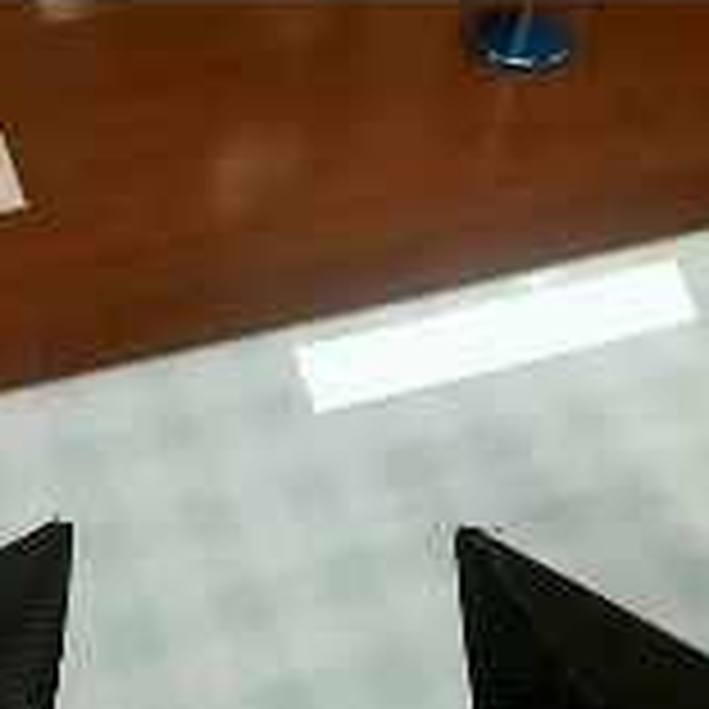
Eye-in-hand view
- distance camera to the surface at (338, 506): 783 millimeters
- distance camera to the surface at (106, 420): 806 millimeters
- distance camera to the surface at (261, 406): 830 millimeters
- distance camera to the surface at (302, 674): 698 millimeters
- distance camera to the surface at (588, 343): 909 millimeters
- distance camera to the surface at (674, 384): 893 millimeters
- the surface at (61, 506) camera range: 756 millimeters
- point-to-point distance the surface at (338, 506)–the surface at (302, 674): 131 millimeters
